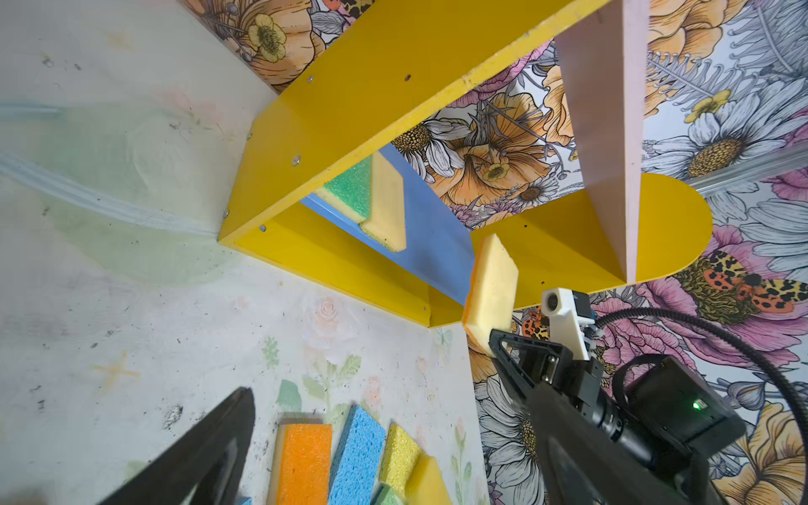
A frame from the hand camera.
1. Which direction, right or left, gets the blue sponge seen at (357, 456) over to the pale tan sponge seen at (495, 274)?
right
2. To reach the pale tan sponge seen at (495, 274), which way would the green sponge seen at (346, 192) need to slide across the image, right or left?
right
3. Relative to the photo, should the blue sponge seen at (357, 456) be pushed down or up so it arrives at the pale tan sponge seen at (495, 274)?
up
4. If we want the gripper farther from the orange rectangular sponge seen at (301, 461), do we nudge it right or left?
right
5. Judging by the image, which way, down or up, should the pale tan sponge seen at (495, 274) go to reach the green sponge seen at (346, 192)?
up
